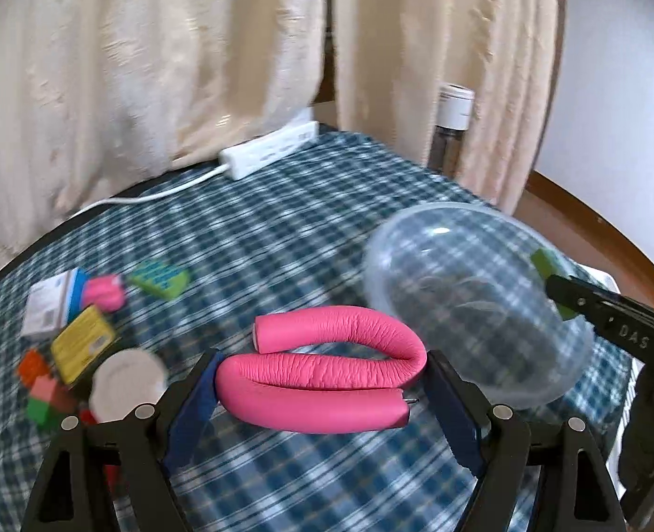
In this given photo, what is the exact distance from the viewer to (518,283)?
255mm

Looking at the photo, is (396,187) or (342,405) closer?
(342,405)

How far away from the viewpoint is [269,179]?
0.40 metres

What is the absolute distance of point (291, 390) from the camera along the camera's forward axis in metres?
0.09

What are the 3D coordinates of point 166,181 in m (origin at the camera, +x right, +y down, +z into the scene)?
(-0.258, -0.138, 0.401)

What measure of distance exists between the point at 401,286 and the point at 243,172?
28.4 cm

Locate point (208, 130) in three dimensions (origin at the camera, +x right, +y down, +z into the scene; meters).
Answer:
(-0.191, -0.221, 0.405)

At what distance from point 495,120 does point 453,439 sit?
1195 millimetres

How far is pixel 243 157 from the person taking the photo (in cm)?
38.5

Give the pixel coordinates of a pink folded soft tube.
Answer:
(322, 378)

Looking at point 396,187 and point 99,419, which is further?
point 396,187

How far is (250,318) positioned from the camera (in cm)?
22.8

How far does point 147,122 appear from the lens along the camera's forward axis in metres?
0.30

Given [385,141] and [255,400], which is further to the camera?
[385,141]

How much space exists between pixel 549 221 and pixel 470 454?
2.31 metres

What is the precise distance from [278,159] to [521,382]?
17.29 inches

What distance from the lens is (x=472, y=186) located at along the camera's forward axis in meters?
1.09

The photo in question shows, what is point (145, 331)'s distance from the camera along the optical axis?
213 millimetres
